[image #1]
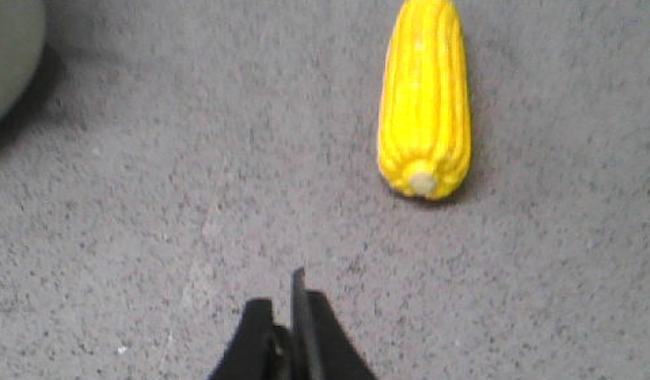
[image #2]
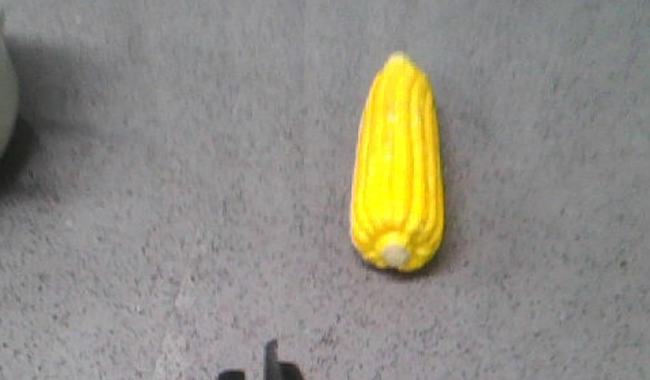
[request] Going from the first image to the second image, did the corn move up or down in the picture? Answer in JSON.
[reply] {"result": "down"}
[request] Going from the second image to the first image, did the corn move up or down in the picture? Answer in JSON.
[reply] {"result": "up"}
